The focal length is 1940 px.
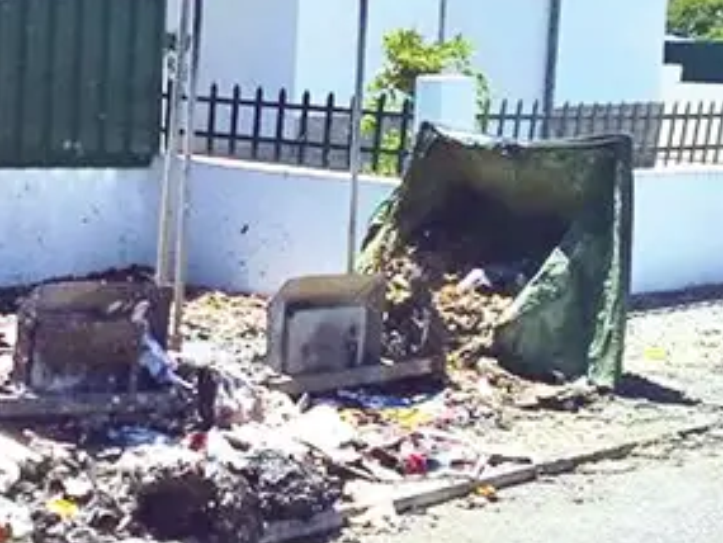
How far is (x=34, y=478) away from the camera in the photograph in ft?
23.5

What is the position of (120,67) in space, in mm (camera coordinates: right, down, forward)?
(-1526, -1295, 12268)

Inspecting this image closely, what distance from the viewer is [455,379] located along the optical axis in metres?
10.0

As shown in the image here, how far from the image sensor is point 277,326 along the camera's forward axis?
9.36 metres

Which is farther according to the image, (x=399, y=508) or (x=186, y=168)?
(x=186, y=168)

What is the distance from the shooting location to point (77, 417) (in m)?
7.98

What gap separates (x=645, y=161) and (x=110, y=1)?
447 cm

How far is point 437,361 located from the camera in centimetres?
1004

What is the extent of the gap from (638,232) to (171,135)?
14.3ft

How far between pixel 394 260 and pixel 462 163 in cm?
70

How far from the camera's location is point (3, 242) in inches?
460

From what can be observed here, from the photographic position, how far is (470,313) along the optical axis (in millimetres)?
10559

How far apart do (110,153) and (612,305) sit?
3605 millimetres

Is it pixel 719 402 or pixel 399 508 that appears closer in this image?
pixel 399 508

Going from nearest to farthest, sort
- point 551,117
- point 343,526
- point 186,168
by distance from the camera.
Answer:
1. point 343,526
2. point 186,168
3. point 551,117

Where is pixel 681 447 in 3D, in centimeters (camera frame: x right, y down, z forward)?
(150, 84, 935)

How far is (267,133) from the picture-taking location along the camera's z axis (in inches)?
529

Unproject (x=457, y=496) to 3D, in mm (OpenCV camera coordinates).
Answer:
(393, 923, 8023)

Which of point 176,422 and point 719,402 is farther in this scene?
point 719,402

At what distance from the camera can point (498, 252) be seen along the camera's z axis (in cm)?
1097

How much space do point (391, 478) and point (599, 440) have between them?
1.54 metres

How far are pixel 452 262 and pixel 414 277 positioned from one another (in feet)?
1.93

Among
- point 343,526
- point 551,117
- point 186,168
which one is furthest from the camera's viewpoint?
point 551,117
